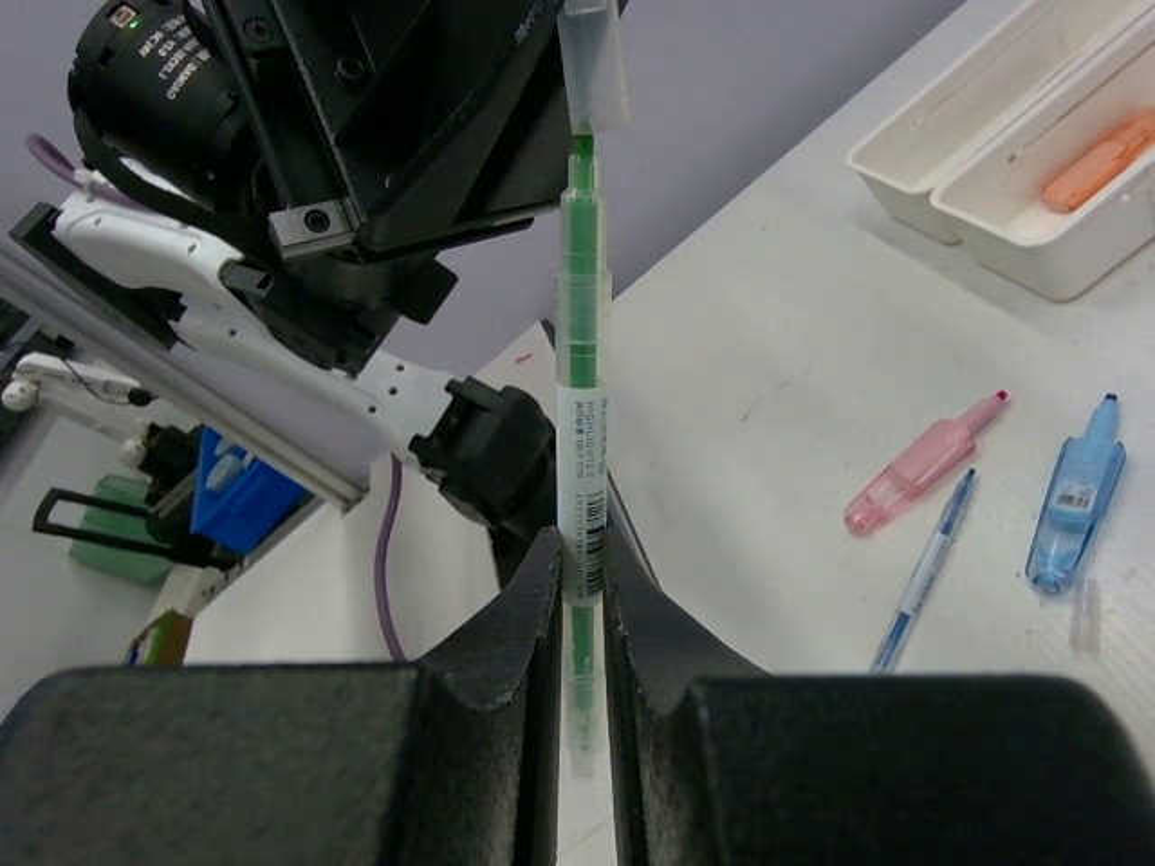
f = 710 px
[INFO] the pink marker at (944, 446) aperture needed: 25 mm
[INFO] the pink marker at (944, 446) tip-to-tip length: 118 mm
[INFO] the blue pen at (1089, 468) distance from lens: 344 mm
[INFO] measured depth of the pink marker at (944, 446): 400 mm
